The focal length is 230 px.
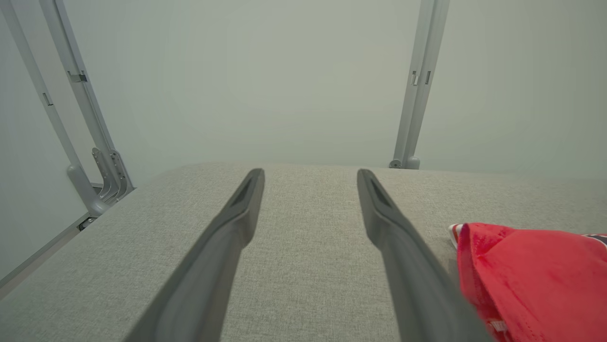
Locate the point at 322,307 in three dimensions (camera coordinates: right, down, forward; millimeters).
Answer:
(16, 127, 200)

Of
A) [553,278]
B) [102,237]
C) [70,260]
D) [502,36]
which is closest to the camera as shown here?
[553,278]

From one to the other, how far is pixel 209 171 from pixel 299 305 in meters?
0.30

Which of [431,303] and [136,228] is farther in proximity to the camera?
[136,228]

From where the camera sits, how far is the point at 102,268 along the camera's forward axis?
24.0 cm

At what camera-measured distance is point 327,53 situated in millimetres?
610

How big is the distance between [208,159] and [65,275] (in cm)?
58.7

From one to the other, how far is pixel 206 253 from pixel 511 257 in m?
0.23

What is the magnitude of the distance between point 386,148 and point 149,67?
0.75m

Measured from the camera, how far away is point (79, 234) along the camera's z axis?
0.29 meters

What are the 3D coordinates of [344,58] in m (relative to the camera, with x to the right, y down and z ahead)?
(0.109, -0.276, 0.611)

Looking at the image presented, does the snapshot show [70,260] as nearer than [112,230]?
Yes

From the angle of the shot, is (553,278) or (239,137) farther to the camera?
(239,137)

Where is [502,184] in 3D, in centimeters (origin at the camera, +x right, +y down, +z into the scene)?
(33.3, 3.6, 38.0)

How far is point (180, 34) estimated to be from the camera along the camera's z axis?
24.42 inches

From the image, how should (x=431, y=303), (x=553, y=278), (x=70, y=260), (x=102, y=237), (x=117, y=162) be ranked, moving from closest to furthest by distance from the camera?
(x=431, y=303) → (x=553, y=278) → (x=70, y=260) → (x=102, y=237) → (x=117, y=162)

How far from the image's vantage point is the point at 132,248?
264mm

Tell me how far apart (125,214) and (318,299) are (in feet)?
0.98

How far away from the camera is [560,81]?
583 millimetres

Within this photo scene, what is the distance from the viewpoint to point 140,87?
69.9 cm

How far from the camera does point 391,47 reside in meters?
0.59

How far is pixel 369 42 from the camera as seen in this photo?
588 mm

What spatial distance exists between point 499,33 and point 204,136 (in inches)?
34.16
